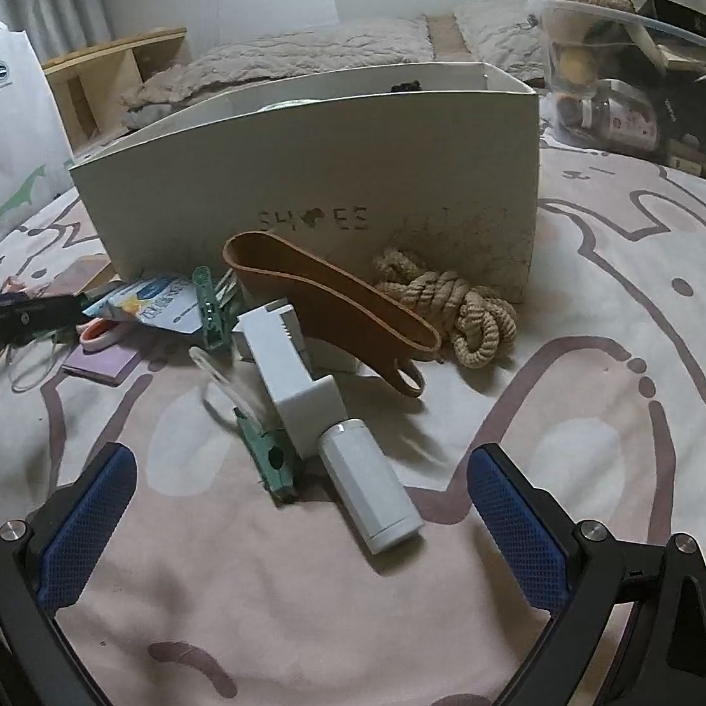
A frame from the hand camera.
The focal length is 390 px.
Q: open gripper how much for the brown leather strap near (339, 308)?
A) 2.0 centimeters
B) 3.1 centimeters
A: B
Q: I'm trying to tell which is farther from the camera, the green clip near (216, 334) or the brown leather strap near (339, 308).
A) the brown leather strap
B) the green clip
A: B
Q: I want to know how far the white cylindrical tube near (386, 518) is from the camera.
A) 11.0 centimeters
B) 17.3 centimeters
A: A
